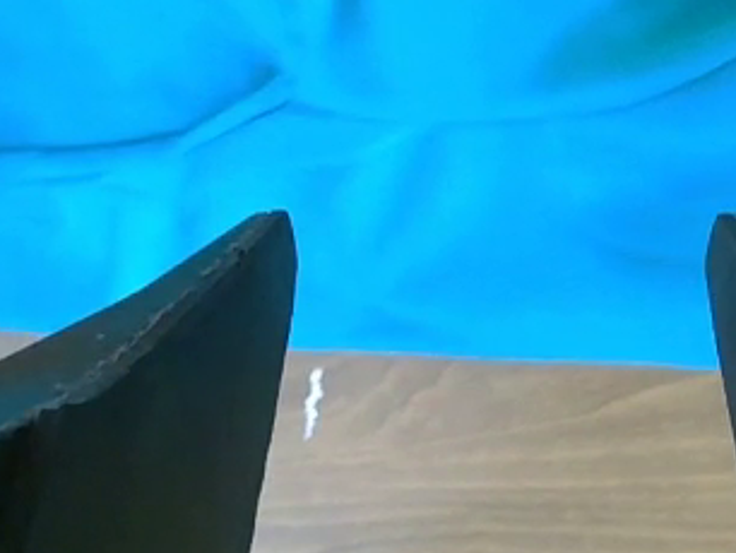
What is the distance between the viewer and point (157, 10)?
341 millimetres

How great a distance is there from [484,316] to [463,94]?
0.075 metres

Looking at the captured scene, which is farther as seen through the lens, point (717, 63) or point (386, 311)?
point (386, 311)

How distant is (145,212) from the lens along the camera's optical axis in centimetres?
39.4

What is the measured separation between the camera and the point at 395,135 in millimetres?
287

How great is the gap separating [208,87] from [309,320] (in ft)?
0.292

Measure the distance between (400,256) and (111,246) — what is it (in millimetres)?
167

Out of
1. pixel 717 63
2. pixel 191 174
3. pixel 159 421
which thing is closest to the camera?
pixel 159 421

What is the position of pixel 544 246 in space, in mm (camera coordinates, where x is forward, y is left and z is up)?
(268, -50, 9)

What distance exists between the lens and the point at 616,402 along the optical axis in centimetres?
29.7

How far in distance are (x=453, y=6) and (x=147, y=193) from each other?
0.586 feet

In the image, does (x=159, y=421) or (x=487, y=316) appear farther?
(x=487, y=316)

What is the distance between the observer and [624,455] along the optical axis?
306 millimetres

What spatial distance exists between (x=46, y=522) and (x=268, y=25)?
23.0 centimetres

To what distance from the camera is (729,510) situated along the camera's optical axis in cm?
28.5

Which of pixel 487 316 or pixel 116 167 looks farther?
pixel 116 167

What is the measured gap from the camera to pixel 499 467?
357mm

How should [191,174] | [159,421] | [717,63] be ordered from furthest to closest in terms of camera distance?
[191,174]
[717,63]
[159,421]

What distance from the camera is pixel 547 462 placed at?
1.104ft

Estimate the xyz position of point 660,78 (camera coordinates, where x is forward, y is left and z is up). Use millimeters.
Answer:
(215, -68, 46)

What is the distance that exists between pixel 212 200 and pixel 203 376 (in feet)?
0.825

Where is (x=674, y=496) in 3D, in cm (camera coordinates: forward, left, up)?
(29.9, -9.7, -7.0)

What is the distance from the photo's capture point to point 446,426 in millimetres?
371
